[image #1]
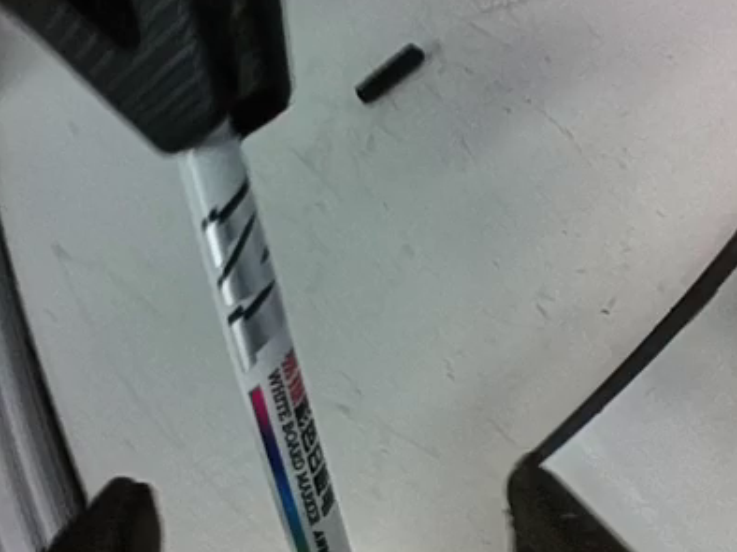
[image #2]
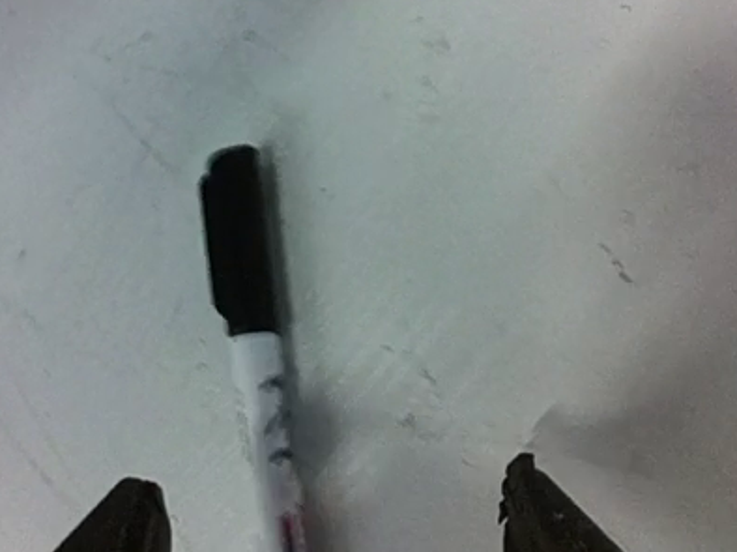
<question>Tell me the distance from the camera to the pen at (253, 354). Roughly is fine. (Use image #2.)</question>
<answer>About 13 cm.</answer>
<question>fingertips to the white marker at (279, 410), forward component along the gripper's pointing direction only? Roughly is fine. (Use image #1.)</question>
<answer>About 1 cm.</answer>
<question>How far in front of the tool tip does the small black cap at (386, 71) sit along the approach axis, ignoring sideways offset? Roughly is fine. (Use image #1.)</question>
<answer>About 28 cm.</answer>
